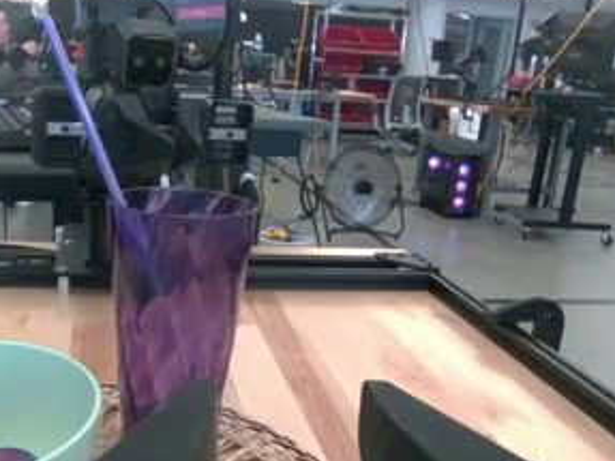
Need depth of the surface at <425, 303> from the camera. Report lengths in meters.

Approximately 0.78 meters.

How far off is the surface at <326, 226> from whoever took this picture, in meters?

Approximately 4.28 meters.

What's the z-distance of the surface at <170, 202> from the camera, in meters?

Approximately 0.44 meters.

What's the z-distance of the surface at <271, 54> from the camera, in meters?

Approximately 5.20 meters.

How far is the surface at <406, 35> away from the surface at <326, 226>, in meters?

Approximately 1.99 meters.

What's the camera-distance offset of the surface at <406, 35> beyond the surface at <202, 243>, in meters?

Approximately 5.13 meters.

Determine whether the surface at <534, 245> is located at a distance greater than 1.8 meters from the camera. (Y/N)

Y.

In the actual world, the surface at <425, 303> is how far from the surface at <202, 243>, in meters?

Approximately 0.45 meters.

